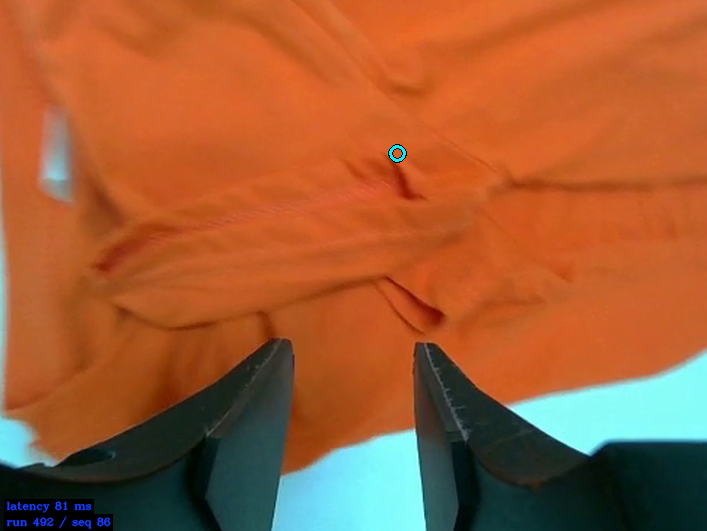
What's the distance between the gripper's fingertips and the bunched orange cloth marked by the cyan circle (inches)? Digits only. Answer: 5.1
